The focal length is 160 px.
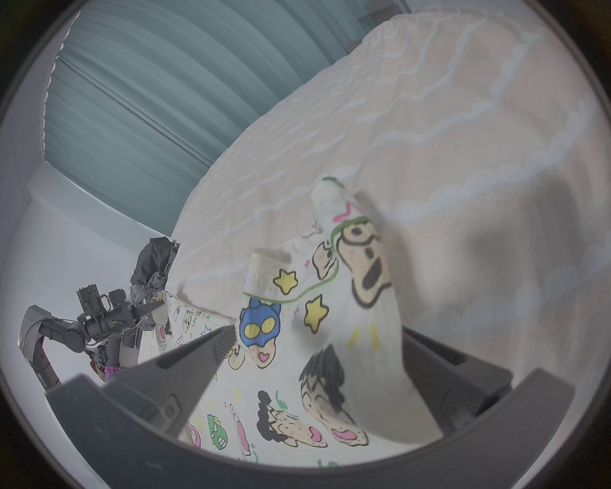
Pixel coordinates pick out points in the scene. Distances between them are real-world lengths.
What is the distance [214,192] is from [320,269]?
0.61 meters

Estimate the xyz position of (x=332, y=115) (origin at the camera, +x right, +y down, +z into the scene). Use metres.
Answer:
(0.048, -0.225, 0.239)

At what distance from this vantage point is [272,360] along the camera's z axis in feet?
0.40

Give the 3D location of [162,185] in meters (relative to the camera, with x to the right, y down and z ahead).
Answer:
(-1.535, -0.638, 1.366)

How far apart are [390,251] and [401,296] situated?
1.16 inches

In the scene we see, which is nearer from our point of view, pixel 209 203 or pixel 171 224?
pixel 209 203

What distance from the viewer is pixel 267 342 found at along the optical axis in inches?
4.97

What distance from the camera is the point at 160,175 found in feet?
4.14

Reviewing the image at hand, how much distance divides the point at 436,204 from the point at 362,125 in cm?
14.5

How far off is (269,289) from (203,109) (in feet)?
4.85

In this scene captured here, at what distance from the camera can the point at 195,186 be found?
4.763 ft

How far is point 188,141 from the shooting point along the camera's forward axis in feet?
3.48

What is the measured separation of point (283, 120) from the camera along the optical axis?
43.1cm

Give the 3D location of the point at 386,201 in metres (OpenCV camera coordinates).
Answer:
(0.061, -0.033, 0.113)

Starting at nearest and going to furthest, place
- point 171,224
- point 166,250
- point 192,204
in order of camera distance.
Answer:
point 166,250, point 192,204, point 171,224

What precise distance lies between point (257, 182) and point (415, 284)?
0.987 ft

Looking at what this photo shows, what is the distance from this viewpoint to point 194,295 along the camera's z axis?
280mm

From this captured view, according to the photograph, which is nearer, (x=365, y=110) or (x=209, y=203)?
(x=365, y=110)

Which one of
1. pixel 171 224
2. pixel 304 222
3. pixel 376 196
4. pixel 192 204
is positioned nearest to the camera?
pixel 376 196

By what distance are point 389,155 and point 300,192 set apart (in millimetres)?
107

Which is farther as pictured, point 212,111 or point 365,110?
point 212,111

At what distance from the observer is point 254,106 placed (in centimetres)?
94.0

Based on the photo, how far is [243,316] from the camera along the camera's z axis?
0.13 m
